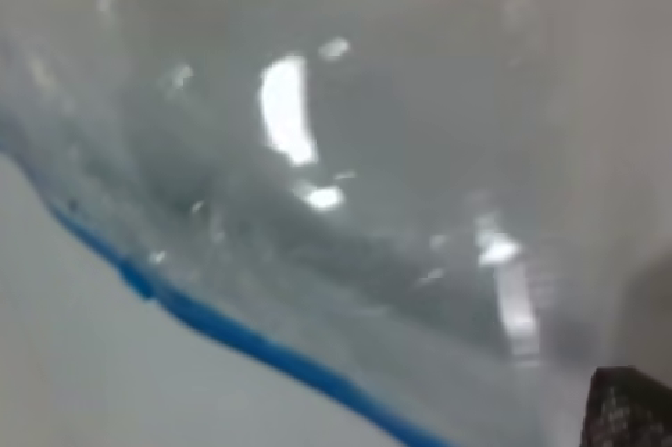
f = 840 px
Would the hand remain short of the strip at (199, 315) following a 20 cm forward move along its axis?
no
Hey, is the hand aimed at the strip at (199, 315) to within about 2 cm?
no
